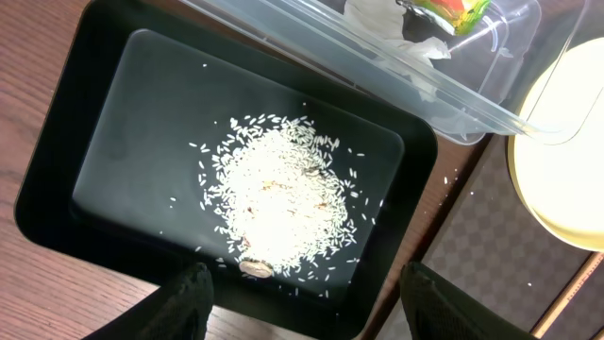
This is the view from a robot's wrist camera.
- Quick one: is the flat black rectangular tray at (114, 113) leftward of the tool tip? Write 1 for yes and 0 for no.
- 1
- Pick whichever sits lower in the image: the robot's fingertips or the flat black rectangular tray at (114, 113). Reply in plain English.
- The robot's fingertips are lower in the image.
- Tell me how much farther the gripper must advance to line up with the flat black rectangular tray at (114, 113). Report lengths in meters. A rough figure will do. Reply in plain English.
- Only counting the approach direction, the flat black rectangular tray at (114, 113) is forward of the fingertip plane by 0.17 m.
